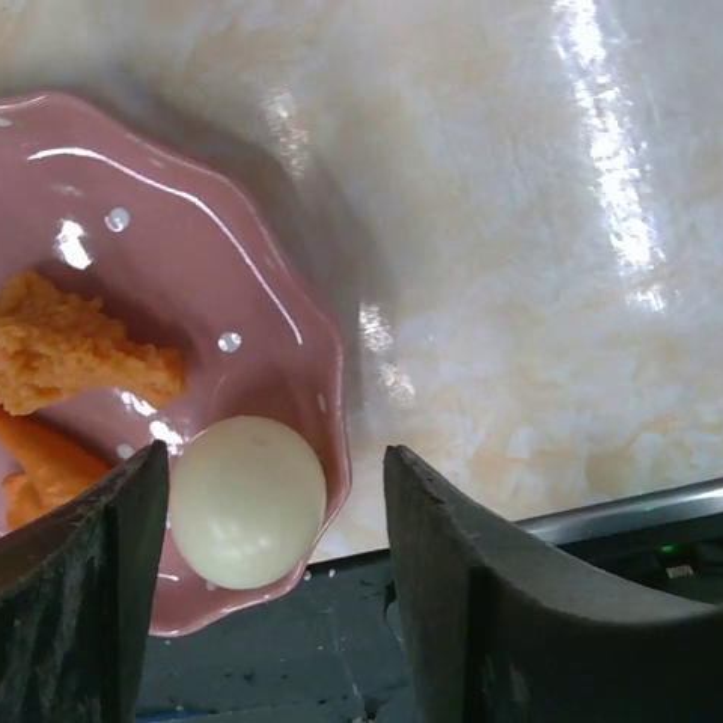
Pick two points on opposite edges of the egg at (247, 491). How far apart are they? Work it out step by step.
Actual span ≈ 5.2 cm
Endpoints: (247, 416), (247, 588)
Apparent span = 588 − 416 = 172 px
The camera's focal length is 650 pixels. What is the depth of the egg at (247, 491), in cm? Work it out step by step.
Depth = focal length × actual span ÷ apparent span = 650 × 5.2 ÷ 172 = 19.7 cm
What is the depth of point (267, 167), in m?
0.191
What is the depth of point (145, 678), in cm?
29.3
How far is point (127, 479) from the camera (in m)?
0.114
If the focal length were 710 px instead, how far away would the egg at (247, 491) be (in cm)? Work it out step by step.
Depth = focal length × actual span ÷ apparent span = 710 × 5.2 ÷ 172 = 21.5 cm
